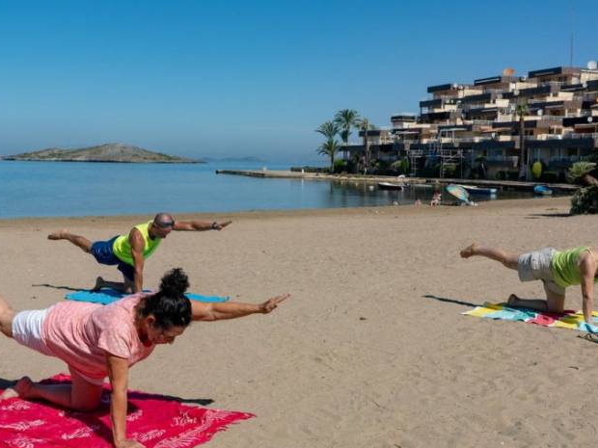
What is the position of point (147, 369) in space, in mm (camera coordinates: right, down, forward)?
(-1484, 1424, 6486)

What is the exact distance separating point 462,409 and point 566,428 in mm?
769

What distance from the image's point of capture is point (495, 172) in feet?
260

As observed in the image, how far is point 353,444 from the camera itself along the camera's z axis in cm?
470

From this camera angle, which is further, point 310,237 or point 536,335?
point 310,237

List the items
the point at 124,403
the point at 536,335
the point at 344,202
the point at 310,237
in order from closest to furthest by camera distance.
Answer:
the point at 124,403 → the point at 536,335 → the point at 310,237 → the point at 344,202

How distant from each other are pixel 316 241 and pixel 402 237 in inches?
86.5

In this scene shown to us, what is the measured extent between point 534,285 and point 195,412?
665 centimetres

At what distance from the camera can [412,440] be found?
4.71 meters

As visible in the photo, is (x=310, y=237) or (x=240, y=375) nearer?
(x=240, y=375)

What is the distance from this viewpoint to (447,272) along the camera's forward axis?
11413mm

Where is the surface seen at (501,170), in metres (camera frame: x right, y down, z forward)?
(23.91, -6.38, 78.50)

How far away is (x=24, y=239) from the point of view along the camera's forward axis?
17263mm

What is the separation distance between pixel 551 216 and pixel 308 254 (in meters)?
14.3

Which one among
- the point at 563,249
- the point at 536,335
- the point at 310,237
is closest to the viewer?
the point at 536,335

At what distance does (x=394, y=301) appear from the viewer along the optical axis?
9.21 m

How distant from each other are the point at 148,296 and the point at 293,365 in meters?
2.42

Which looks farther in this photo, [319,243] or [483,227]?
[483,227]

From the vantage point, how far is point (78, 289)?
412 inches

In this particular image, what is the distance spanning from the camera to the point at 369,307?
29.0ft

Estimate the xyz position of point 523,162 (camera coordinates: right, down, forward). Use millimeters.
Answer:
(24843, -6832, 73502)

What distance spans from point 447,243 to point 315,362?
30.2 ft

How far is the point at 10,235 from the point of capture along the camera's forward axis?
18.5 metres
